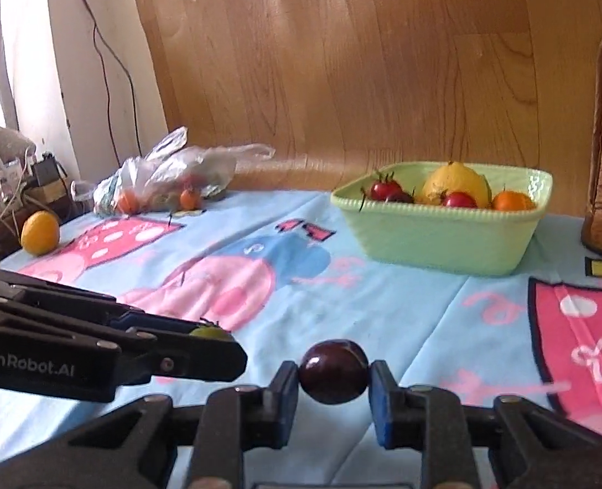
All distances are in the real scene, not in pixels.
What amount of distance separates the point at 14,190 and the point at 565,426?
100.5cm

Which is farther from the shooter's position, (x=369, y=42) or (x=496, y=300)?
(x=369, y=42)

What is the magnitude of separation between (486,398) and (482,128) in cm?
36.4

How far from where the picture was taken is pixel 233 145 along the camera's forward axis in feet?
2.306

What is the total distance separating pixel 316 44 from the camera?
20.17 inches

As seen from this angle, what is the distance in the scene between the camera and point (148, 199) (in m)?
0.599

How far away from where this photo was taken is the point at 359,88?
0.507 meters

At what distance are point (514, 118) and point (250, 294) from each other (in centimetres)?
34.8

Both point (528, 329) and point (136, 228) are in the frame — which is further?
point (136, 228)

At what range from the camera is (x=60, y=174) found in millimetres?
814

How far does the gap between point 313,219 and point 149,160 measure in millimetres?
329

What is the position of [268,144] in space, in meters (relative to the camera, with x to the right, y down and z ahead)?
(-0.054, -0.162, 0.654)

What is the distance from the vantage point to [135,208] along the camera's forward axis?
0.605 metres

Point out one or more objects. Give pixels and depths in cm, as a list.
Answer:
- loose yellow fruit (39, 233): 51.3 cm
- plastic bag (169, 175): 57.4 cm
- bowl (441, 244): 28.3 cm
- dark purple cherry tomato (332, 372): 13.3 cm

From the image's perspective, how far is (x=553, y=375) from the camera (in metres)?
0.172

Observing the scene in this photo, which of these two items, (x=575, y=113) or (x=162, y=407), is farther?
(x=575, y=113)

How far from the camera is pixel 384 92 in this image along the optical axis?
492mm

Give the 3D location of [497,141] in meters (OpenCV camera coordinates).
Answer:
(0.227, -0.125, 0.436)
